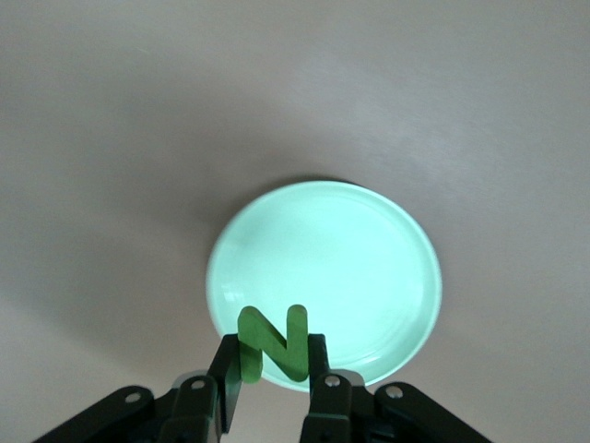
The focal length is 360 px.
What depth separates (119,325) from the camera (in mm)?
355

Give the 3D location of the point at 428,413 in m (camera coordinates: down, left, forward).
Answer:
(0.053, -0.036, 0.098)

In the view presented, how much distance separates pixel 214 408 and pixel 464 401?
0.332m

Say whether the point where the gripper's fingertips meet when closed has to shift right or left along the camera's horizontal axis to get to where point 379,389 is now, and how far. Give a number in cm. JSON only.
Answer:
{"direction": "right", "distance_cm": 3.6}

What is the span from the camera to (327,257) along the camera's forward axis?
318 millimetres

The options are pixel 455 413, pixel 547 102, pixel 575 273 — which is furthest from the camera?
pixel 455 413

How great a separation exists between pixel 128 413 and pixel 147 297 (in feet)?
0.863

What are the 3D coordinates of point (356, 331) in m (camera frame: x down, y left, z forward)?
(0.102, -0.055, 0.333)

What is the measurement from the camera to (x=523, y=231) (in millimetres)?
304

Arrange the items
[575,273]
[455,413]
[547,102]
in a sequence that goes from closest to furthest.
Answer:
[547,102]
[575,273]
[455,413]

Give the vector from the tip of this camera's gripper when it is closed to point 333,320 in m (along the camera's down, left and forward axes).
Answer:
(0.031, -0.044, 0.168)

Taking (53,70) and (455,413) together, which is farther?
(455,413)

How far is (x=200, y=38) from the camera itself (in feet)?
0.927

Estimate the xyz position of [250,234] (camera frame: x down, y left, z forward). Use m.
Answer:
(0.010, 0.041, 0.311)

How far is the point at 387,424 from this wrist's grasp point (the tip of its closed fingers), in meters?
0.072

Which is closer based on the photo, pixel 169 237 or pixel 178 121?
pixel 178 121

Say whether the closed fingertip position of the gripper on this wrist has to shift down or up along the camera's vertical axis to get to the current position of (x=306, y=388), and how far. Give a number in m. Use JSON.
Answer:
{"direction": "down", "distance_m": 0.089}

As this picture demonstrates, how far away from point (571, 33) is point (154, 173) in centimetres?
34.8

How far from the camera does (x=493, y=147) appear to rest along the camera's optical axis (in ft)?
0.947

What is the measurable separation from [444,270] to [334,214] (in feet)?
0.369

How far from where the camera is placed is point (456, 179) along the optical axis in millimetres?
297

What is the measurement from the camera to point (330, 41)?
277 mm

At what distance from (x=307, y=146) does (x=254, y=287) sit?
135 millimetres

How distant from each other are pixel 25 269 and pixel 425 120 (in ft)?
1.298

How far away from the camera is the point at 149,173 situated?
313 millimetres

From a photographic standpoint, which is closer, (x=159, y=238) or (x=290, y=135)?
(x=290, y=135)

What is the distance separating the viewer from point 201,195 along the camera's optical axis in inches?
12.42
